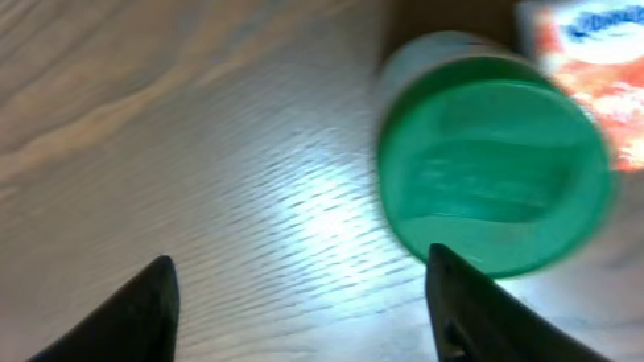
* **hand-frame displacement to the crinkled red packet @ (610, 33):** 4.7 inches to the right, 1.5 inches up and 3.5 inches forward
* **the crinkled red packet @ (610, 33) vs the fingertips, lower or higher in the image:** higher
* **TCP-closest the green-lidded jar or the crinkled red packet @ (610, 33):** the green-lidded jar
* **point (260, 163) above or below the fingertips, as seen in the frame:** above
